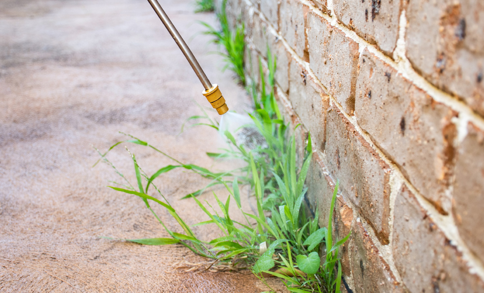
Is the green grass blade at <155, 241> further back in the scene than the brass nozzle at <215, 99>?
Yes
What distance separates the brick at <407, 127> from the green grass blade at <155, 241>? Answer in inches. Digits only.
18.8
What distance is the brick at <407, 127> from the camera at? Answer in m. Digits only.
0.508
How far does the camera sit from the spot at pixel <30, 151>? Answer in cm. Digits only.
113.7
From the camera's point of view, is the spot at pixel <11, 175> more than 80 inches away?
No
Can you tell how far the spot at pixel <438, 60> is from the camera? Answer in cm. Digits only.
45.9
